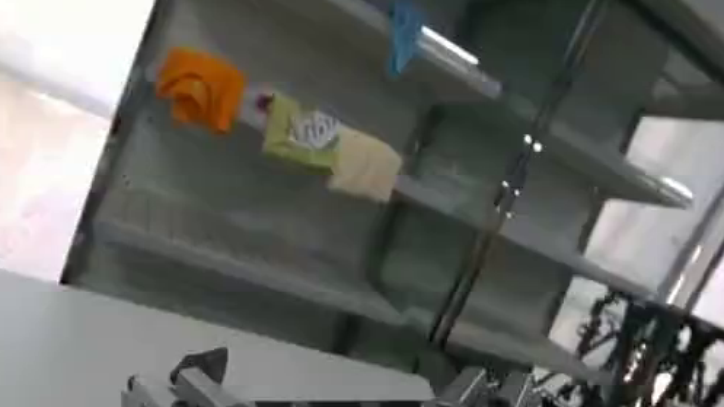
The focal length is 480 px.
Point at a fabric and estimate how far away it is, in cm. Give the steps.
Pixel: (200, 80)
Opposite edges: (159, 78), (241, 100)
Size in the image = √((241 - 159)² + (100 - 78)²) = 85 px
Real size ≈ 18.5 cm
Depth = focal length × real size / size in the image = 480 × 18.5 / 85 = 104.5 cm
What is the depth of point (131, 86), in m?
0.940
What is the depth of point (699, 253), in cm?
201.4
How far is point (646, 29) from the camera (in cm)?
156.0
